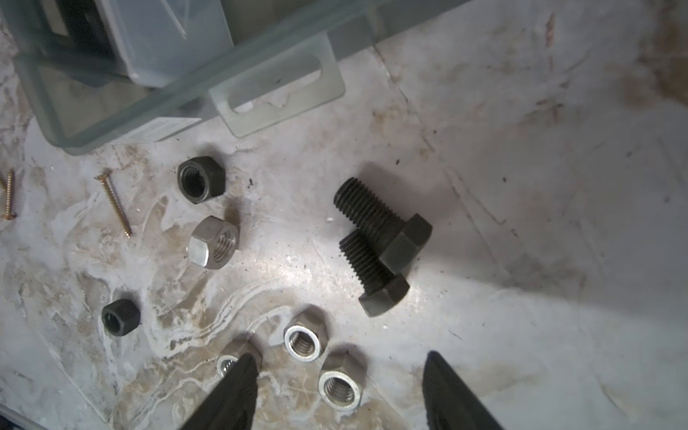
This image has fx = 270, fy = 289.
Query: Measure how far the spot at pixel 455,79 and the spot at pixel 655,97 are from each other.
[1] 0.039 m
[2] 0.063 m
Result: [2]
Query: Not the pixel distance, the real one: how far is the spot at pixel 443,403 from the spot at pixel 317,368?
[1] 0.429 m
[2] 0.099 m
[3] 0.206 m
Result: [2]
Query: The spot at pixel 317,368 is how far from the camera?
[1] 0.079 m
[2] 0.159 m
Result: [2]
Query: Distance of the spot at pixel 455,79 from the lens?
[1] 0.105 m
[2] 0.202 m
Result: [1]
